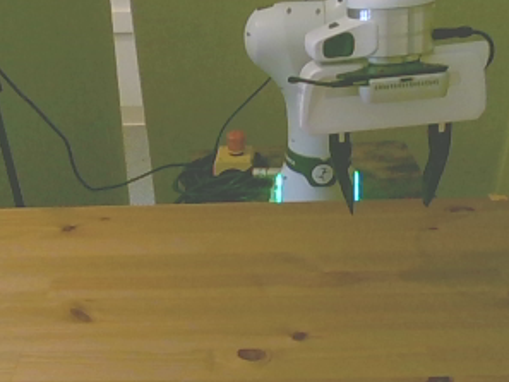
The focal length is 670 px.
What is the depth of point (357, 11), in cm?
67.4
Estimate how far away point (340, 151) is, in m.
0.736
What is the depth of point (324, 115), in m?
0.711
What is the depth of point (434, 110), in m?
0.707
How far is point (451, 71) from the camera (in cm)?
69.2
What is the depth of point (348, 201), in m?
0.762
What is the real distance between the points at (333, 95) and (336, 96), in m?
0.004
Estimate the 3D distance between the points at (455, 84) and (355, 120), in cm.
10.6
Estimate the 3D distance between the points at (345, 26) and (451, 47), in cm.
11.4
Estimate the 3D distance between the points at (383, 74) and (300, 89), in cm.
8.4
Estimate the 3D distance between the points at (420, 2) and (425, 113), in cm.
11.7
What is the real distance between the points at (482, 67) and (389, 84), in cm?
9.4
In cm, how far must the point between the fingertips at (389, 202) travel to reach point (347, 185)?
6.0
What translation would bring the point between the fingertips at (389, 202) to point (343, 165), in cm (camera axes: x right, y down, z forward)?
-5.9, -3.9, -3.1
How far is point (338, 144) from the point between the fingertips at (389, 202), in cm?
9.9
